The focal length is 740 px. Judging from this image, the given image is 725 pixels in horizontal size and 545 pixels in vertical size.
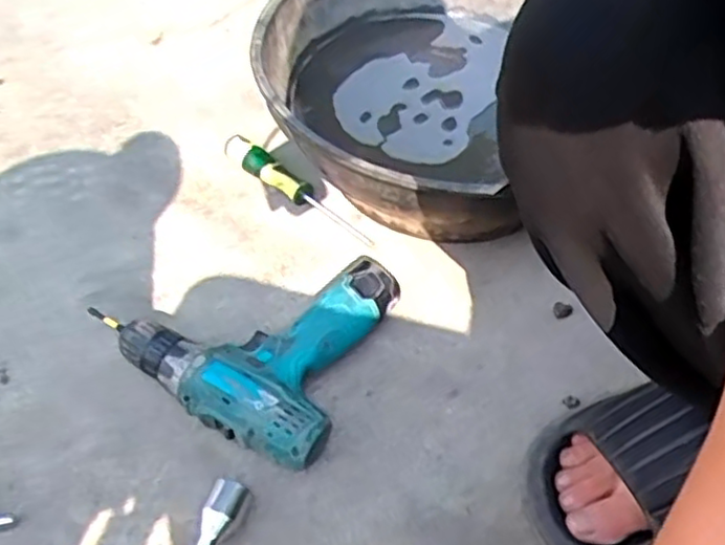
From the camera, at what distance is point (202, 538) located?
0.501 meters

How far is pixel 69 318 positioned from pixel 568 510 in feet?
1.400

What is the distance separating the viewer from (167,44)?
2.721 feet

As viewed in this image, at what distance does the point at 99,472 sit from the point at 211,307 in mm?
163

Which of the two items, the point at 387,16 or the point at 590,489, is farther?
the point at 387,16

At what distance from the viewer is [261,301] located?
0.650 m

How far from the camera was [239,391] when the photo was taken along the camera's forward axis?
53.9cm

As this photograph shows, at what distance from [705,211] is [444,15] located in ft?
2.069

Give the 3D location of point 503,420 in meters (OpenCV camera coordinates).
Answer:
(0.112, 0.118, 0.589)

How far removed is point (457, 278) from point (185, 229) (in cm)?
25.8

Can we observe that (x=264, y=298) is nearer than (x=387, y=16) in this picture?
Yes

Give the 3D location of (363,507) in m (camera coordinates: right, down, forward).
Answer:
(0.000, 0.173, 0.543)

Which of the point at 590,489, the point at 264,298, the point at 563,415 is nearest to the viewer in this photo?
the point at 590,489

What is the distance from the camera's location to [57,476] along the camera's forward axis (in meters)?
0.547

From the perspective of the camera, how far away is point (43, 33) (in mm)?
815

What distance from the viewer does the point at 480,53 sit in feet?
2.561

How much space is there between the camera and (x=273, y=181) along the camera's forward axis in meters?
0.718

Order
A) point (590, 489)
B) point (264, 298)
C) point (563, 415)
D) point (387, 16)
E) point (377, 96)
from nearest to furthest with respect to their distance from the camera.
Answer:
point (590, 489) → point (563, 415) → point (264, 298) → point (377, 96) → point (387, 16)

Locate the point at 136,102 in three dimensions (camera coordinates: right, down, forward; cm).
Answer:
(-23.8, -18.0, 78.0)

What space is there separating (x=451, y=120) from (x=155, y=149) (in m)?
0.297

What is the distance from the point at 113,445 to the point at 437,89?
455 mm

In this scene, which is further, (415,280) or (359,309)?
(415,280)

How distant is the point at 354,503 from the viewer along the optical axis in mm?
544
